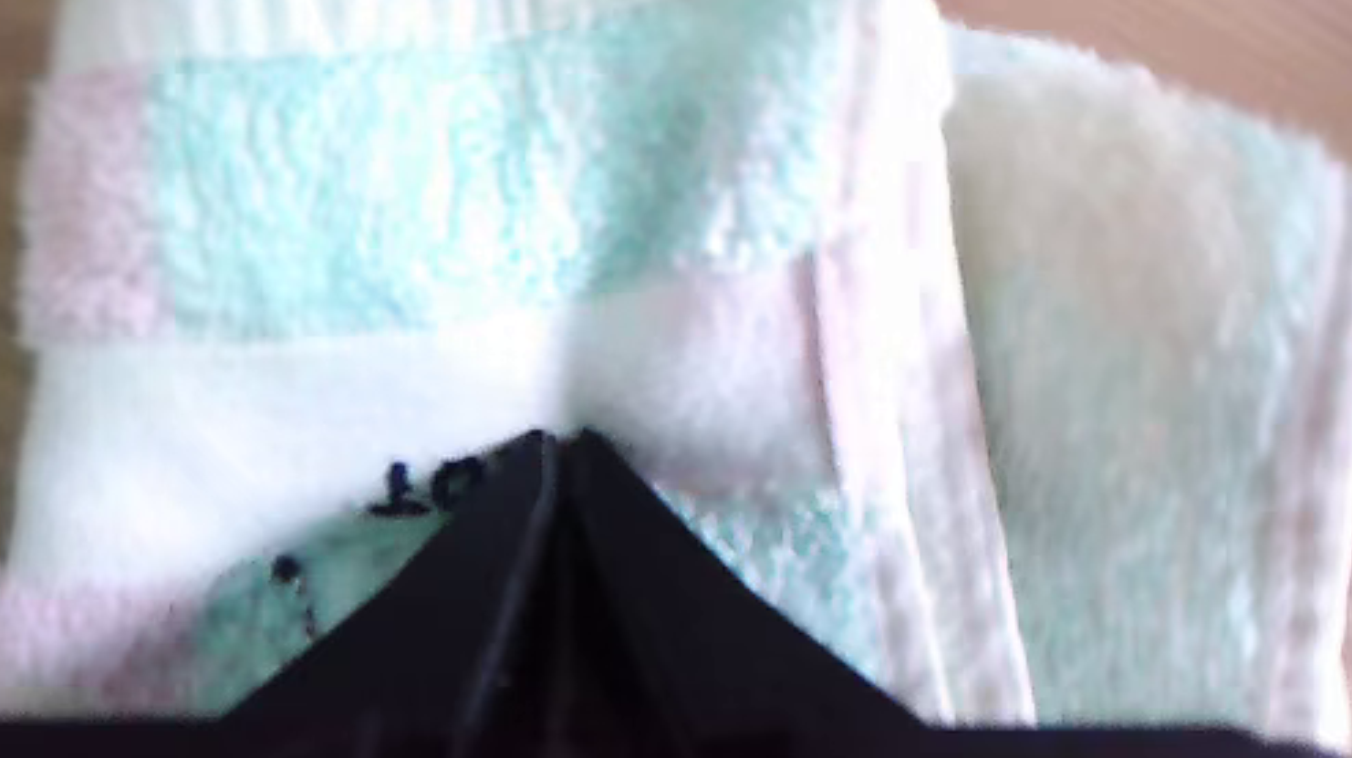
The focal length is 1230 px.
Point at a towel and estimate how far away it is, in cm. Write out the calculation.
Position in the image: (395, 198)
Edges: (25, 265), (956, 271)
Size in the image = sqrt((956 - 25)**2 + (271 - 265)**2) = 931 px
Actual size ~ 10.0 cm
Depth = focal length * actual size / size in the image = 1230 * 10.0 / 931 = 13.2 cm
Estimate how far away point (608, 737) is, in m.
0.103
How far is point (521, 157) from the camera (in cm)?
13.5
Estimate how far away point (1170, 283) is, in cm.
12.2
